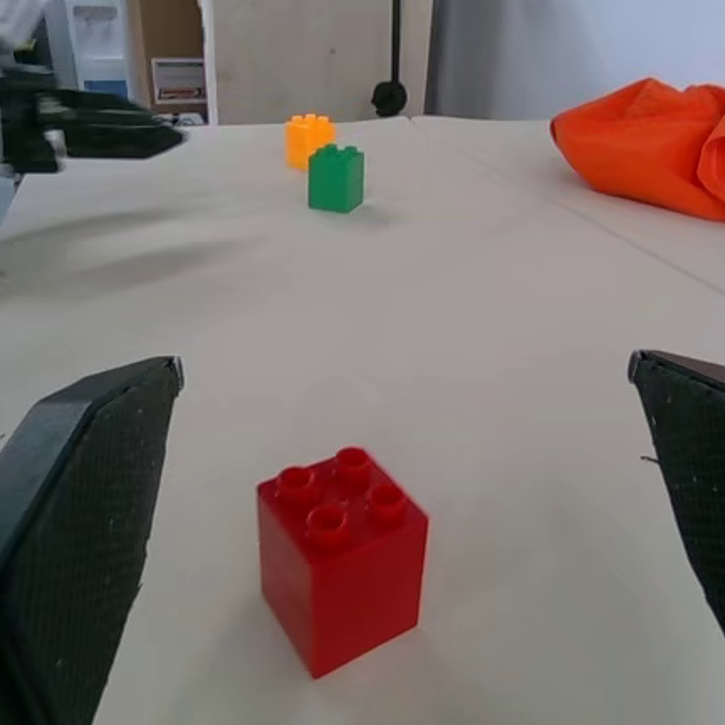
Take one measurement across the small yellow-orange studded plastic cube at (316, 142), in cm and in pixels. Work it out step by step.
True span ≈ 4.2 cm
Endpoints: (286, 142), (334, 142)
Span in pixels = 334 − 286 = 48 px
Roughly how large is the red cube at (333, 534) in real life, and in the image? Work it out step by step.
True span ≈ 4.9 cm
Endpoints: (297, 466), (389, 638)
Span in pixels = √((389 − 297)² + (638 − 466)²) = 195 px
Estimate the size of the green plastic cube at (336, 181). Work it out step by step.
True span ≈ 4.6 cm
Endpoints: (336, 146), (336, 212)
Span in pixels = 212 − 146 = 66 px
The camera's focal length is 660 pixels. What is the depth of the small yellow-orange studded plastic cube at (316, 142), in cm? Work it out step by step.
Depth = focal length × true span ÷ span in pixels = 660 × 4.2 ÷ 48 = 57.8 cm
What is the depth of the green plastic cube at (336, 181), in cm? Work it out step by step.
Depth = focal length × true span ÷ span in pixels = 660 × 4.6 ÷ 66 = 46.0 cm
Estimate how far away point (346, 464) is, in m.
0.173
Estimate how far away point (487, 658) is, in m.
0.162
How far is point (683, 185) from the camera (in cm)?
50.5
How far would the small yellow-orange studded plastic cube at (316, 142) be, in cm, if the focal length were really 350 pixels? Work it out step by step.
Depth = focal length × true span ÷ span in pixels = 350 × 4.2 ÷ 48 = 30.6 cm
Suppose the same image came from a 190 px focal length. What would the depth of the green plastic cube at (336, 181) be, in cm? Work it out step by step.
Depth = focal length × true span ÷ span in pixels = 190 × 4.6 ÷ 66 = 13.2 cm
